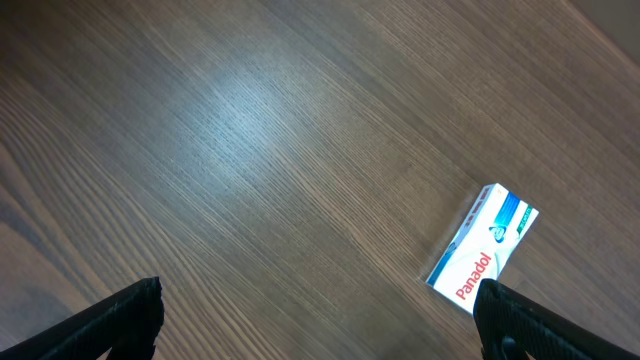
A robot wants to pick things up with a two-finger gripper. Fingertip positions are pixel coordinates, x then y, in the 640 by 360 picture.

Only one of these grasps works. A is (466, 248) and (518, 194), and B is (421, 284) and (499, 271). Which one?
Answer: B

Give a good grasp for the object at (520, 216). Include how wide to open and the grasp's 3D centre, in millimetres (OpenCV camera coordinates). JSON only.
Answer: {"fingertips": [[447, 221], [504, 269]], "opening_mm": 74, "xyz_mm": [156, 65, 324]}

